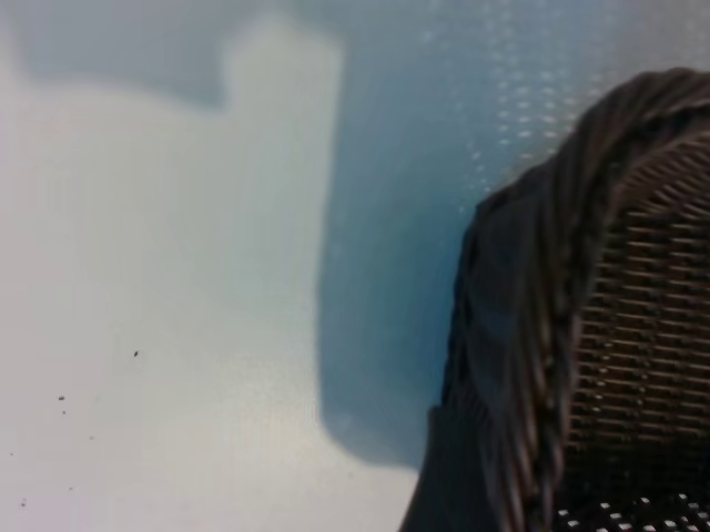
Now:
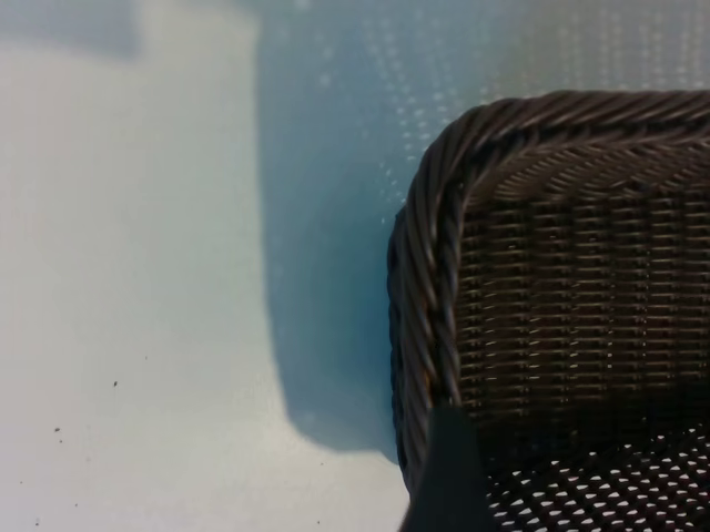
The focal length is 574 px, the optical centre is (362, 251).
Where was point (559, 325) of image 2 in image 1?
[635, 354]
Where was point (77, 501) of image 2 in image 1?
[69, 483]
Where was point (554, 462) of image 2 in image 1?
[603, 505]
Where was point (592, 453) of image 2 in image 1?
[645, 500]
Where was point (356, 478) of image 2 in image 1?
[385, 496]
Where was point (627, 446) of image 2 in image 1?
[682, 496]
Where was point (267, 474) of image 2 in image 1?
[289, 479]
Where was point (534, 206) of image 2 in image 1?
[631, 217]
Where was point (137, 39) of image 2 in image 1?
out of view
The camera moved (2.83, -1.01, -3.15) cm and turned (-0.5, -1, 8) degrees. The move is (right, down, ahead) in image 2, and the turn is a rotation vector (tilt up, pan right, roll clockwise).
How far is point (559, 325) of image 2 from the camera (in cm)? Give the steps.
Match in image 1: (635, 354)
Lens distortion: small
Without the rotation = (635, 354) rotated by (0.5, 1, -8) degrees = (658, 310)
Disparity in x = 658 - 559 = 99 px
Pixels from centre = 658 - 362 = 296 px
Depth = (focal length × move right - pixels from centre × move ahead) / disparity = (574 × 2.83 - 296 × (-3.15)) / 99 = (1624.42 - (-932.4)) / 99 = 2556.82 / 99 = 25.8 cm
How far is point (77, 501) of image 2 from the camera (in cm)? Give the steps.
Match in image 1: (69, 483)
Lens distortion: small
Without the rotation = (69, 483) rotated by (0.5, 1, -8) degrees = (117, 513)
Disparity in x = 117 - 77 = 40 px
Pixels from centre = 117 - 362 = -245 px
Depth = (focal length × move right - pixels from centre × move ahead) / disparity = (574 × 2.83 - (-245) × (-3.15)) / 40 = (1624.42 - 771.75) / 40 = 852.67 / 40 = 21.3 cm
